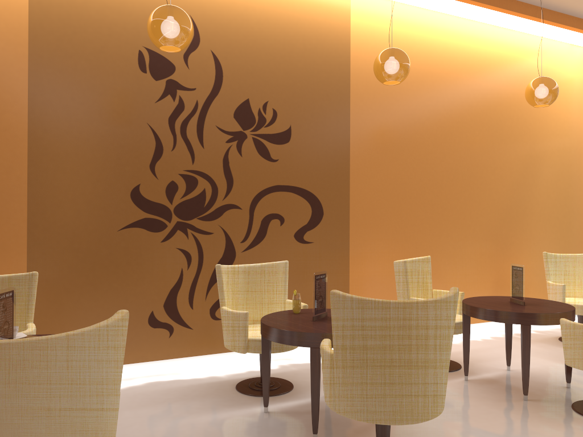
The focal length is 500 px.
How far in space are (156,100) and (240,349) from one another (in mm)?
2334

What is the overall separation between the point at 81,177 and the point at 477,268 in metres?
4.68

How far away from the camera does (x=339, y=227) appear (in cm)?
542

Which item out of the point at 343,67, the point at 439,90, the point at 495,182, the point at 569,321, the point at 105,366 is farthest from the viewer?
the point at 495,182

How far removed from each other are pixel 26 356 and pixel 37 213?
281cm

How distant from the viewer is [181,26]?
126 inches

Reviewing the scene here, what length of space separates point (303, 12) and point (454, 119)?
7.46ft

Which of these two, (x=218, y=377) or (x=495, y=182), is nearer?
(x=218, y=377)

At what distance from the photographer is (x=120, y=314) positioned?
197 cm

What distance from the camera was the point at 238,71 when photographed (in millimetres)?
4910

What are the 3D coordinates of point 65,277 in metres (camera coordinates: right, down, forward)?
(-1.89, 0.49, 4.23)

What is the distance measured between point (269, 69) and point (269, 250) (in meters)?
1.81

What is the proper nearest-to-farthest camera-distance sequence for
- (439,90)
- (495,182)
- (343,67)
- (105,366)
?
1. (105,366)
2. (343,67)
3. (439,90)
4. (495,182)

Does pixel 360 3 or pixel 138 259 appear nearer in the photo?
pixel 138 259

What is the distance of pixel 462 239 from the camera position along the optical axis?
6196mm

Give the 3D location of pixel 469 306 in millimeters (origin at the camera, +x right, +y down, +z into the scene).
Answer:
(1481, 735, 4190)

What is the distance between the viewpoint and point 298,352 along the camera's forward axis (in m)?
5.26

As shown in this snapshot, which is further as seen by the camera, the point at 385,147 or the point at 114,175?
the point at 385,147

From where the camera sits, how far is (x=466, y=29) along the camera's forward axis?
623cm

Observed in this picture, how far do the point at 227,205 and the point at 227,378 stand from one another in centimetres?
159

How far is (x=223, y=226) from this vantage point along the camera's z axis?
4.84 metres

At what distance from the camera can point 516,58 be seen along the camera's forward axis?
21.7 feet

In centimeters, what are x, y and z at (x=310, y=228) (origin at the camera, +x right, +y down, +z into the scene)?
(19, 10, 526)
